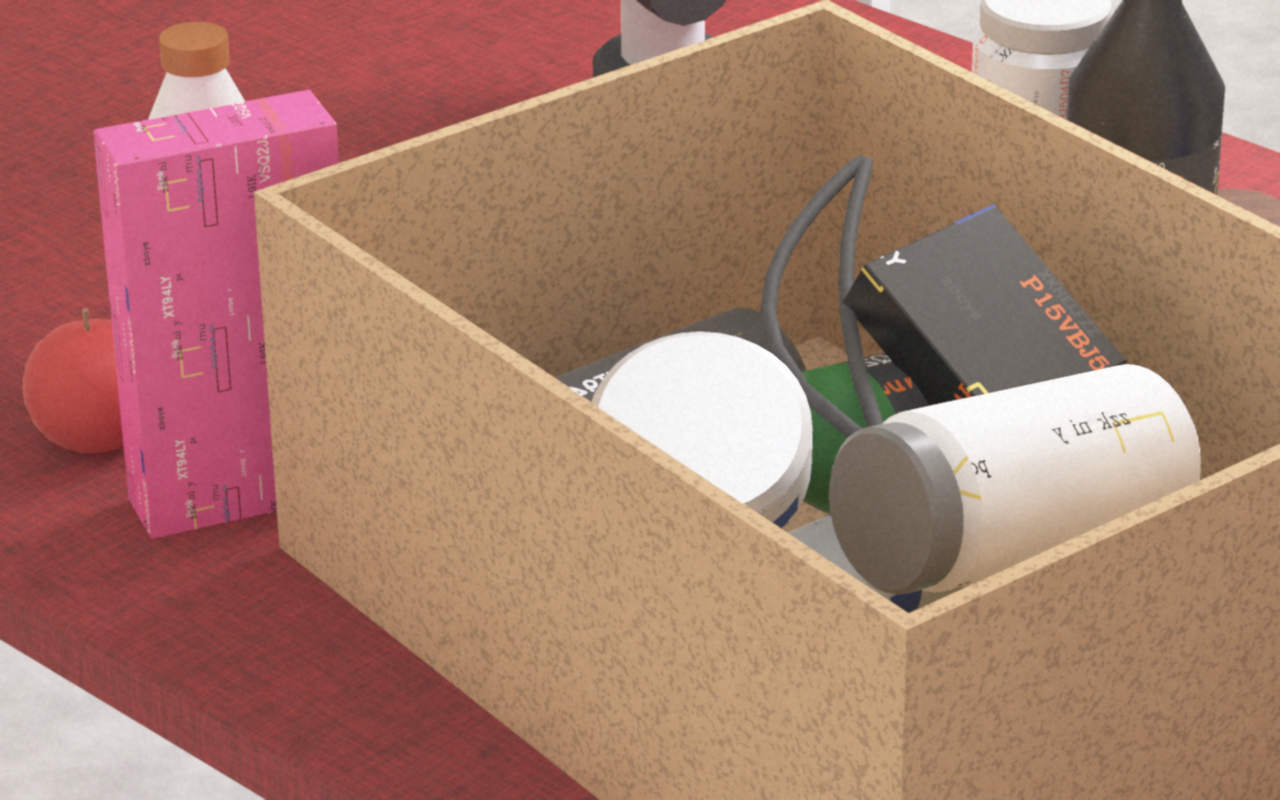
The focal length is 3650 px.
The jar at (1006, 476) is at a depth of 1.3 metres.
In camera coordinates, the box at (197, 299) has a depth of 1.5 metres.
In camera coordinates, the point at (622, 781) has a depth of 1.4 metres.
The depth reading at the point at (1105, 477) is 1.3 metres.
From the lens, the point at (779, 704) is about 1.3 metres away.
